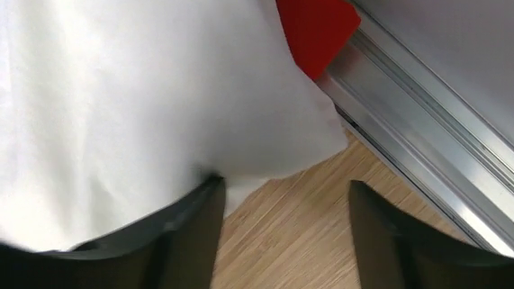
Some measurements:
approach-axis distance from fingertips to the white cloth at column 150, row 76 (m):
0.020
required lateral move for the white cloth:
left
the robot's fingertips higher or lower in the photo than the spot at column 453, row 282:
higher
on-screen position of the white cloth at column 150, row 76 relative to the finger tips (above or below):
above
